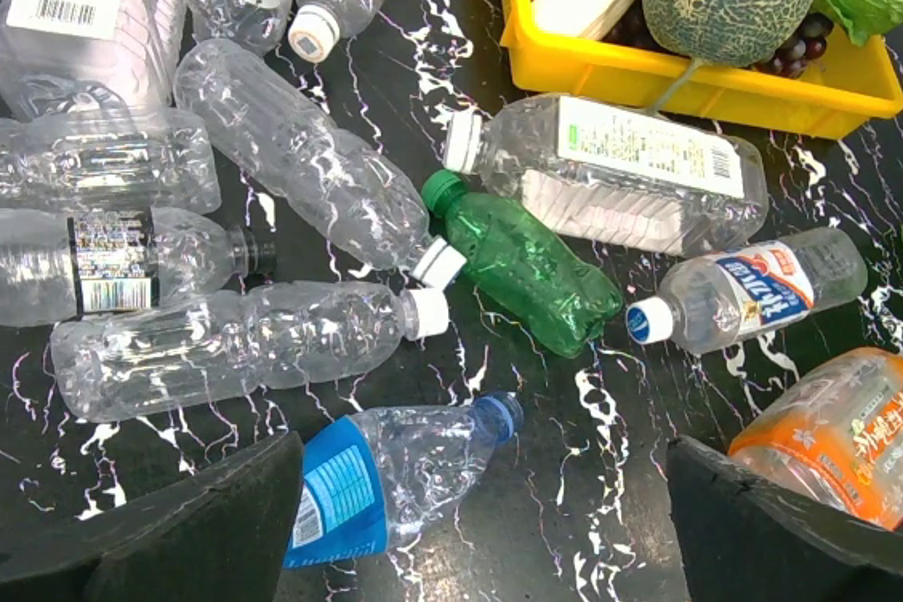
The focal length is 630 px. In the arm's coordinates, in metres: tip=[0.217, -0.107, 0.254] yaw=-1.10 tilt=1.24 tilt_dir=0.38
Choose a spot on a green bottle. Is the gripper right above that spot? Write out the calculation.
Green bottle: at (524, 268)
Going straight down, the gripper lands at: (379, 535)
Gap right in the picture ≈ 0.078 m
Gap up in the picture ≈ 0.169 m
Picture right, in the arm's axes = (cos(yaw), sin(yaw)) = (cos(-1.10), sin(-1.10)) = (0.454, -0.891)
Picture up, in the arm's axes = (-sin(yaw), cos(yaw)) = (0.891, 0.454)
Move = gap right * picture right + gap up * picture up = 0.078 * (0.454, -0.891) + 0.169 * (0.891, 0.454) = (0.186, 0.007) m
Target = tip + move = (0.217, -0.107) + (0.186, 0.007) = (0.403, -0.100) m
Length of the move = sqrt(0.186^2 + 0.007^2) = 0.186 m
Lined up (within 0.02 m)? 0.186 >= 0.02, so no
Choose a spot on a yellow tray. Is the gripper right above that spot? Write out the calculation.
Yellow tray: at (631, 72)
Going straight down, the gripper lands at: (379, 535)
Gap right in the picture ≈ 0.170 m
Gap up in the picture ≈ 0.360 m
Picture right, in the arm's axes = (cos(yaw), sin(yaw)) = (cos(-1.10), sin(-1.10)) = (0.454, -0.891)
Picture up, in the arm's axes = (-sin(yaw), cos(yaw)) = (0.891, 0.454)
Move = gap right * picture right + gap up * picture up = 0.170 * (0.454, -0.891) + 0.360 * (0.891, 0.454) = (0.398, 0.012) m
Target = tip + move = (0.217, -0.107) + (0.398, 0.012) = (0.615, -0.095) m
Length of the move = sqrt(0.398^2 + 0.012^2) = 0.398 m
Lined up (within 0.02 m)? 0.398 >= 0.02, so no
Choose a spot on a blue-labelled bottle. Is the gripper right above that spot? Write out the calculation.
Blue-labelled bottle: at (385, 471)
Going straight down, the gripper lands at: (379, 535)
Gap right in the picture ≈ -0.002 m
Gap up in the picture ≈ 0.032 m
Picture right, in the arm's axes = (cos(yaw), sin(yaw)) = (cos(-1.10), sin(-1.10)) = (0.454, -0.891)
Picture up, in the arm's axes = (-sin(yaw), cos(yaw)) = (0.891, 0.454)
Move = gap right * picture right + gap up * picture up = -0.002 * (0.454, -0.891) + 0.032 * (0.891, 0.454) = (0.028, 0.016) m
Target = tip + move = (0.217, -0.107) + (0.028, 0.016) = (0.245, -0.091) m
Length of the move = sqrt(0.028^2 + 0.016^2) = 0.032 m
Lined up (within 0.02 m)? 0.032 >= 0.02, so no
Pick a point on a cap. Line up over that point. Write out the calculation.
Cap: at (649, 319)
Going straight down, the gripper lands at: (379, 535)
Gap right in the picture ≈ 0.169 m
Gap up in the picture ≈ 0.146 m
Picture right, in the arm's axes = (cos(yaw), sin(yaw)) = (cos(-1.10), sin(-1.10)) = (0.454, -0.891)
Picture up, in the arm's axes = (-sin(yaw), cos(yaw)) = (0.891, 0.454)
Move = gap right * picture right + gap up * picture up = 0.169 * (0.454, -0.891) + 0.146 * (0.891, 0.454) = (0.207, -0.084) m
Target = tip + move = (0.217, -0.107) + (0.207, -0.084) = (0.424, -0.191) m
Length of the move = sqrt(0.207^2 + (-0.084)^2) = 0.223 m
Lined up already (within 0.02 m)? 0.223 >= 0.02, so no
